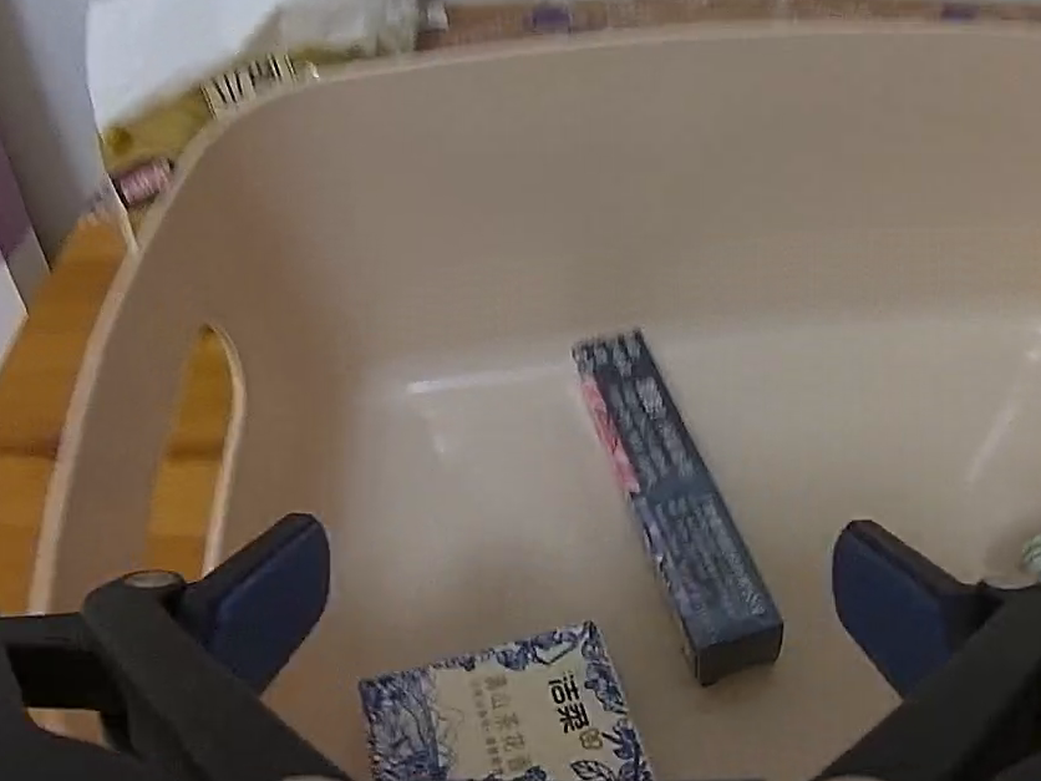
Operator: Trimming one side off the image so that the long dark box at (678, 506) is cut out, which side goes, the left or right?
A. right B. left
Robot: A
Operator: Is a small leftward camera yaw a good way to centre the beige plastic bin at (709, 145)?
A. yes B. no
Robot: B
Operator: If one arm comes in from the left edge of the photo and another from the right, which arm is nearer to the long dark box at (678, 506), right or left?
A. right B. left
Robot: A
